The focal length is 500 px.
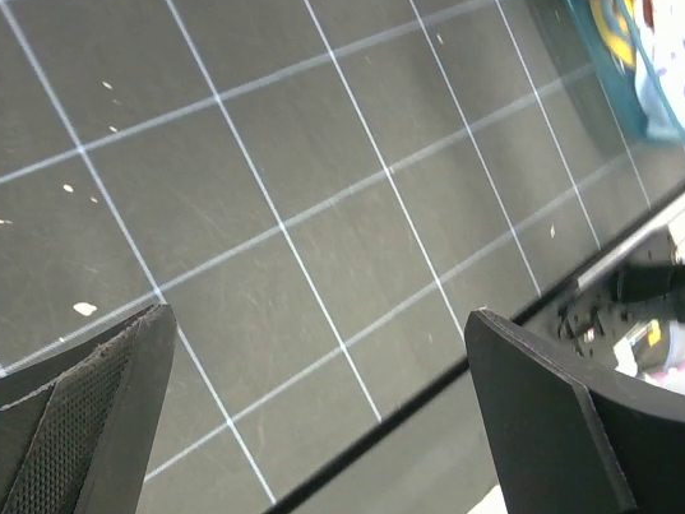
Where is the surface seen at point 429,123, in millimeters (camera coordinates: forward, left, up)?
(459, -79, 123)

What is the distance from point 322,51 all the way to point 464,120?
0.502 feet

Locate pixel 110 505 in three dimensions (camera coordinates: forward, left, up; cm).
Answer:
(10.3, 4.8, -5.2)

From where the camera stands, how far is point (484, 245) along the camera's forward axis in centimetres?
47.7

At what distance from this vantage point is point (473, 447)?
450 mm

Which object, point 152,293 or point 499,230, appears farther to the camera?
point 499,230

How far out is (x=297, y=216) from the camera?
0.396 meters

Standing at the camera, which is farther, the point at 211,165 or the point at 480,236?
the point at 480,236

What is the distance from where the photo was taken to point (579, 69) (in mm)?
554

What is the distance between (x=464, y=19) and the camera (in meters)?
0.487

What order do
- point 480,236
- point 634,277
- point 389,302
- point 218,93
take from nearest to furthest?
point 218,93 < point 389,302 < point 480,236 < point 634,277

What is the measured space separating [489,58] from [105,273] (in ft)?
1.330

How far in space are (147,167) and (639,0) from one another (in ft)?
1.770

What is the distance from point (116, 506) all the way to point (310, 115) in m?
0.346

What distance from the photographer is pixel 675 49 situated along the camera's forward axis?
0.547m

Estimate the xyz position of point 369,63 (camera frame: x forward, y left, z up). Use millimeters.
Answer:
(435, -23, 169)

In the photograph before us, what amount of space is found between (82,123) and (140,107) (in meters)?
0.041

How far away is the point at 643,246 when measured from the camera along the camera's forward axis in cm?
56.5

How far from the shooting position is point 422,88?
45.8 cm

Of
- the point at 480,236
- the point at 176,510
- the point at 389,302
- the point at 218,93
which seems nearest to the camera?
the point at 176,510

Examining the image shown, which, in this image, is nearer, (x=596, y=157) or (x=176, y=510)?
(x=176, y=510)

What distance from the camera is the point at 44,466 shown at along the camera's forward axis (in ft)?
0.258

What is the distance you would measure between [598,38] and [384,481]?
525mm
